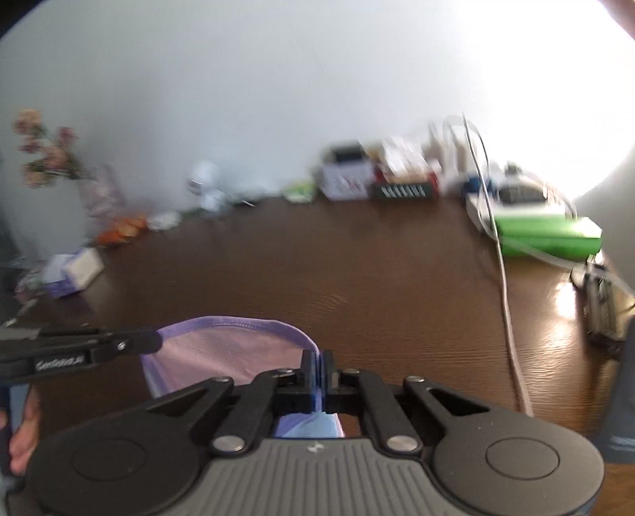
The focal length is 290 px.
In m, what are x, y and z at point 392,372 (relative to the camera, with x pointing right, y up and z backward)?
(0.060, -0.065, -0.223)

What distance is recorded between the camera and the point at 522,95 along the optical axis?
365mm

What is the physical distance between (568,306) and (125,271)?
73.5 centimetres

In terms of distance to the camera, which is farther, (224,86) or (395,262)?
(224,86)

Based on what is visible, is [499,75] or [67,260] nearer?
[499,75]

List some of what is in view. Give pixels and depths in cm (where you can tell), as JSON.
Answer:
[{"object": "white cable", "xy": [506, 309]}, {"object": "green box", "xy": [548, 234], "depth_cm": 27.4}]

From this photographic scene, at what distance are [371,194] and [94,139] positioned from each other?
0.969 meters

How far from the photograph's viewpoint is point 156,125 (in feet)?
2.116

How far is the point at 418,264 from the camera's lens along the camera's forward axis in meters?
0.330

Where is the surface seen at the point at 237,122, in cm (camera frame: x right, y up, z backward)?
(-18.2, 38.9, -59.4)

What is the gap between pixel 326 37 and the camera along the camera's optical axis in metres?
0.419

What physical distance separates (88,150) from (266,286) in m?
1.007

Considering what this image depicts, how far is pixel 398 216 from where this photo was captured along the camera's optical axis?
0.438 m

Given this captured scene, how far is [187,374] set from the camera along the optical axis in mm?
196

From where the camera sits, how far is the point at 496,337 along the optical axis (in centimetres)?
22.0

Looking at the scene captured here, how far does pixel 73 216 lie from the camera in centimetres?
105.4

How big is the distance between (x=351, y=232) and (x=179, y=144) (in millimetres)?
570

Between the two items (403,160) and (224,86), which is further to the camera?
(224,86)
